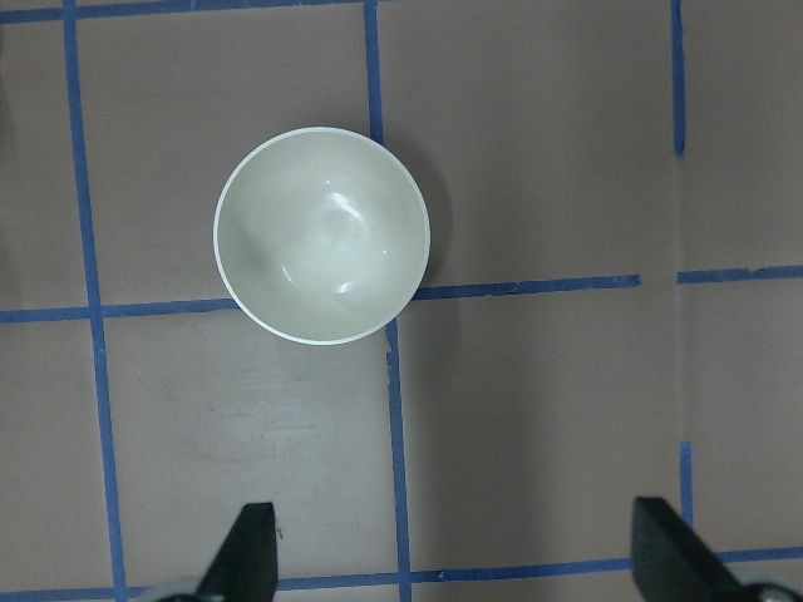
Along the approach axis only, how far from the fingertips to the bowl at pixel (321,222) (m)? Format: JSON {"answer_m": 0.318}
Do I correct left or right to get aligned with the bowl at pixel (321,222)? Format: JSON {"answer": "left"}
